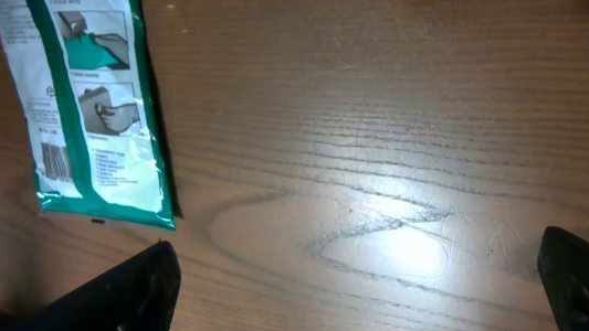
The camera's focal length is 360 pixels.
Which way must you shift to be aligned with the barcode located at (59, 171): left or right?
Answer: left
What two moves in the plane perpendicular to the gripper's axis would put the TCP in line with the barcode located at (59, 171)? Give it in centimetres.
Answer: left: 23.8 and down: 7.7
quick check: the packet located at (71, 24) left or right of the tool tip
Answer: left
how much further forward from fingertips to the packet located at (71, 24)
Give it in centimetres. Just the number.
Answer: 17.4
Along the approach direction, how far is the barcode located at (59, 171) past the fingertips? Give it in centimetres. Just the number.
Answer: 17.8
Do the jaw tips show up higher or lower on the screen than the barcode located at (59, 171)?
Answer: lower
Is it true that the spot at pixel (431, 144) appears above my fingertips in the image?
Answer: yes
